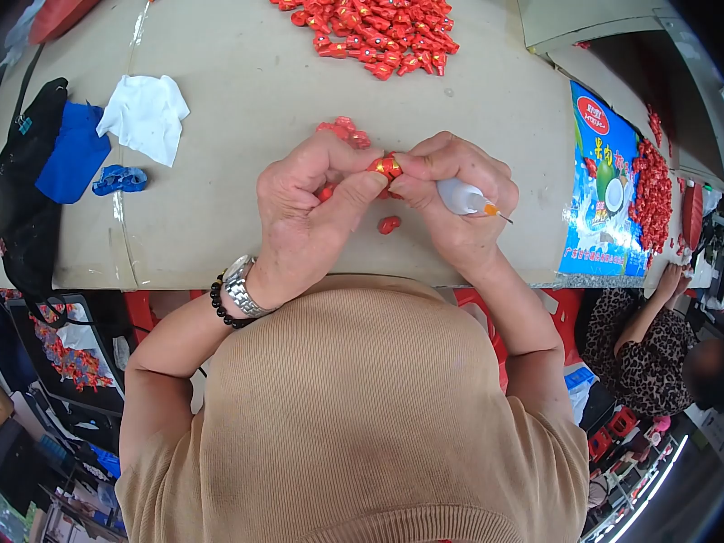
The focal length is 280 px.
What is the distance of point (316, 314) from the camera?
20.9 centimetres

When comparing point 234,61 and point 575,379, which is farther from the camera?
point 575,379

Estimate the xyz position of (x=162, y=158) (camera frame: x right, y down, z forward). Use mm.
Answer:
(-185, -111, 197)

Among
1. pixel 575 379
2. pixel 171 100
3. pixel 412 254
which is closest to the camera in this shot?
pixel 171 100

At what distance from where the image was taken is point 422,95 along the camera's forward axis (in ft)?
0.761

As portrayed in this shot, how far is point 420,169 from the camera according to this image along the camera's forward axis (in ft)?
0.507

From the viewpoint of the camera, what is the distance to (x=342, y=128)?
22.2 centimetres

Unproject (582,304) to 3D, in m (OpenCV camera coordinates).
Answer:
(0.762, 0.101, 0.732)

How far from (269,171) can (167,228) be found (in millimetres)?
158

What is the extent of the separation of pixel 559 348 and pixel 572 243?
0.504 ft

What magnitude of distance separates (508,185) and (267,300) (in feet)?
0.587

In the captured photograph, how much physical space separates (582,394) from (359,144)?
233.3 centimetres

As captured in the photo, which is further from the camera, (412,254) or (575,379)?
(575,379)

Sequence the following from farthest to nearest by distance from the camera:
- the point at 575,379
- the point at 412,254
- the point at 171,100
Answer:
the point at 575,379, the point at 412,254, the point at 171,100

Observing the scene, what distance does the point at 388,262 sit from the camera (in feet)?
0.925

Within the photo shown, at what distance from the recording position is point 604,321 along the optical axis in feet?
2.063

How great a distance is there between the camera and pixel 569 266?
13.31 inches

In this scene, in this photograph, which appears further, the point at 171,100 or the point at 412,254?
the point at 412,254

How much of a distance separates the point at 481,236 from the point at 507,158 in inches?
6.54

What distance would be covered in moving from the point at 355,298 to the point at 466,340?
96mm

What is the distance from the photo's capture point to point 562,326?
85.7cm

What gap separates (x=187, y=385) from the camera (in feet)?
0.734

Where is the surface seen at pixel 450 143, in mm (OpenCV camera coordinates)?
(53, -76, 147)
